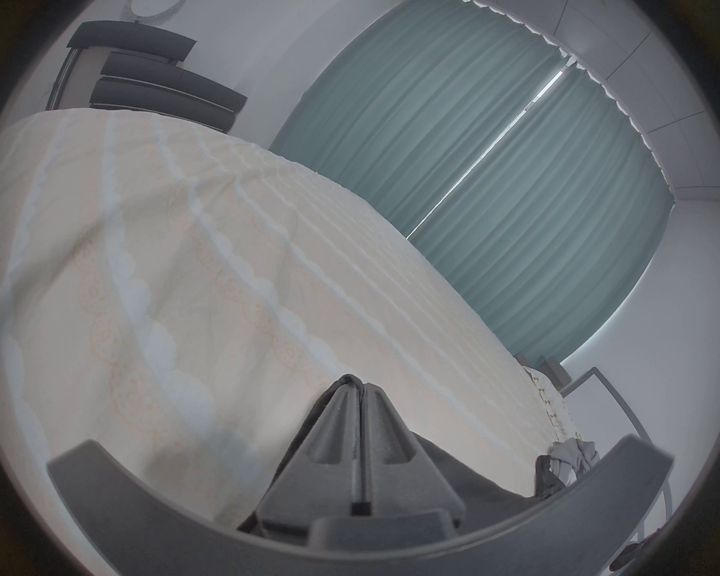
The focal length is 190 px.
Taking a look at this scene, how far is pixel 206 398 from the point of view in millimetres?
61

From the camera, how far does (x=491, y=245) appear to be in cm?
118.4

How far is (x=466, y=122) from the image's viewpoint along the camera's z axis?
1006 millimetres

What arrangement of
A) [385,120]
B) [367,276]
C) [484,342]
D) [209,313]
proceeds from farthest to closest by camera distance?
[385,120] → [484,342] → [367,276] → [209,313]

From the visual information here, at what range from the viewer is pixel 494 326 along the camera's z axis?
1.310 m

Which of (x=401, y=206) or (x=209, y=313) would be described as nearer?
(x=209, y=313)

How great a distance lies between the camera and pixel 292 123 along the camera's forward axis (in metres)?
1.458

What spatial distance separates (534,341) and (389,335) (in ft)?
5.825

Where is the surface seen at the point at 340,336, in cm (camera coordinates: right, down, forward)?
(-1.5, 3.6, 14.6)

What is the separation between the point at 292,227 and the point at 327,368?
0.171 meters

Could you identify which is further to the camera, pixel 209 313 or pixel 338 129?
pixel 338 129

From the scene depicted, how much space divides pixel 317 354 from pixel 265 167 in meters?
0.361

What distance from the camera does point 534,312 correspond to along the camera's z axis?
3.838 ft

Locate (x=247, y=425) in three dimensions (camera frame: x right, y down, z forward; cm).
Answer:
(-4.7, 5.7, 6.5)

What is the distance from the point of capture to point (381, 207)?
1423 millimetres

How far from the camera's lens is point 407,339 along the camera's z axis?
0.211 m

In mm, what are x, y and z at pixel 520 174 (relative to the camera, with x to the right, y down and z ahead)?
(1101, -779, 973)

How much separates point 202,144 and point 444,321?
52.7cm

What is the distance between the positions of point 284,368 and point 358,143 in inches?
68.55

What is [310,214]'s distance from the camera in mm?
291

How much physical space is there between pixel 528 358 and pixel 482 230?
1.157m

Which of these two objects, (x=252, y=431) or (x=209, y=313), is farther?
(x=209, y=313)

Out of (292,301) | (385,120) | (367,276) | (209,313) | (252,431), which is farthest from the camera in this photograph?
(385,120)
